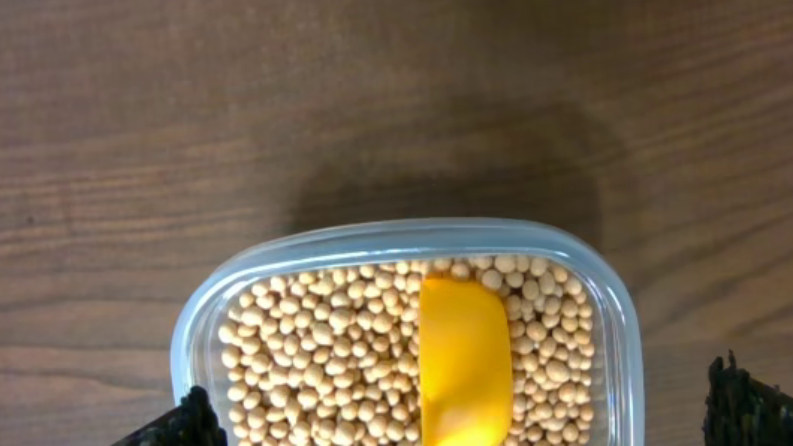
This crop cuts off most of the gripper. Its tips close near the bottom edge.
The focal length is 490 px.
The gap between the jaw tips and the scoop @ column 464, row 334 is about 0.07 meters.
